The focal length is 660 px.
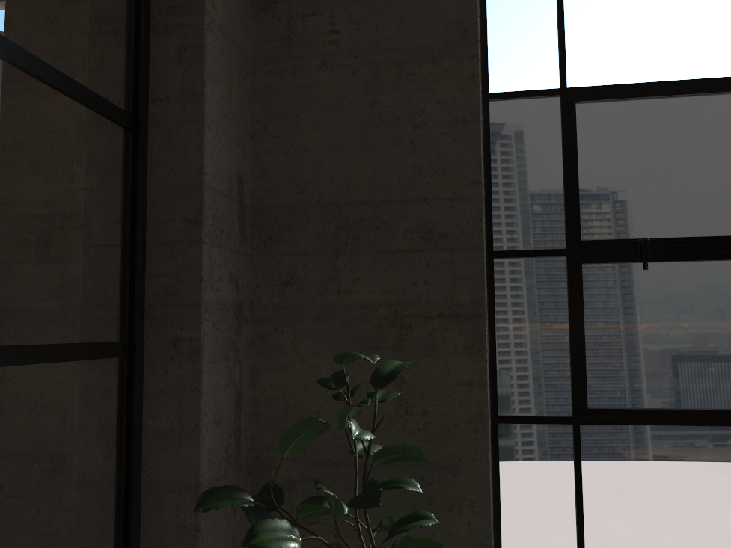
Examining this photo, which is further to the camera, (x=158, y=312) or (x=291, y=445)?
(x=158, y=312)

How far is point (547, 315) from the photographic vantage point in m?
2.50

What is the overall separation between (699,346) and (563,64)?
3.85 ft

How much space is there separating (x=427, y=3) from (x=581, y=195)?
3.17 feet

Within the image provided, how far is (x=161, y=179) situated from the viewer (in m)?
2.26

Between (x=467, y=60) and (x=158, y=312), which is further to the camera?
(x=467, y=60)

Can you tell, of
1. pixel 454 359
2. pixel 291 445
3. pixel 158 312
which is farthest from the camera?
pixel 454 359

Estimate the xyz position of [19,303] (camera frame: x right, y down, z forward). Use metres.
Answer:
(-0.87, 0.08, 1.68)

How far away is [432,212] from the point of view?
2535 millimetres

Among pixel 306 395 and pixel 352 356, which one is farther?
pixel 306 395

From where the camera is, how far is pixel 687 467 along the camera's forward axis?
2.38 meters

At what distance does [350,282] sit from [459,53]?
38.8 inches

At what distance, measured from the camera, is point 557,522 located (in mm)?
2438

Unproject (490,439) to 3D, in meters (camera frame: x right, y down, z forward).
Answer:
(0.46, 0.61, 2.44)

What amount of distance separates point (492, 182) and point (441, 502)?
1223mm

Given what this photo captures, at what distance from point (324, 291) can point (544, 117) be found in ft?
3.57

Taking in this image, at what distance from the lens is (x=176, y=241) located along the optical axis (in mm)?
2234

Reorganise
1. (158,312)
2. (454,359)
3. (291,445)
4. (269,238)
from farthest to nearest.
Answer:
1. (269,238)
2. (454,359)
3. (158,312)
4. (291,445)

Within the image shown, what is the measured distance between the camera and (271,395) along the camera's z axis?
2.58 metres

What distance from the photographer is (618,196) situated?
2494mm

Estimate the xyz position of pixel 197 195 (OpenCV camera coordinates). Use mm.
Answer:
(-564, -264, 2233)

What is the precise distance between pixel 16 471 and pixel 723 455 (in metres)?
2.26

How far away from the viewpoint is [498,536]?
8.02 feet
